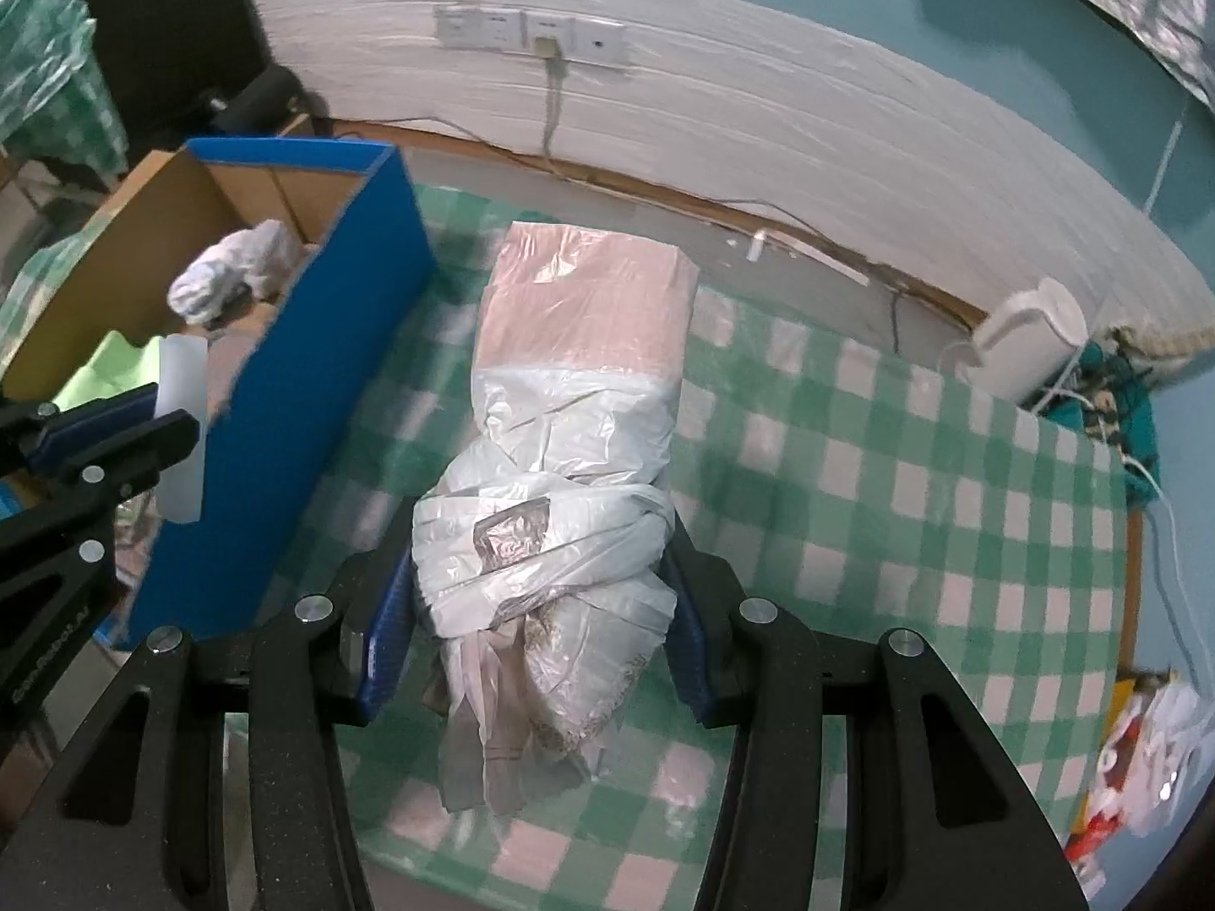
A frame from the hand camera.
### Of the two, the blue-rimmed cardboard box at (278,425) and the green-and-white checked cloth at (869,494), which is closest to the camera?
the blue-rimmed cardboard box

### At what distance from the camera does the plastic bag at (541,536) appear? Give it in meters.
0.085 m

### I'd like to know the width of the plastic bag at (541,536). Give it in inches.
1.9 in

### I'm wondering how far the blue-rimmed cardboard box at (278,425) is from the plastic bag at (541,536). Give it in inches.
8.1 in

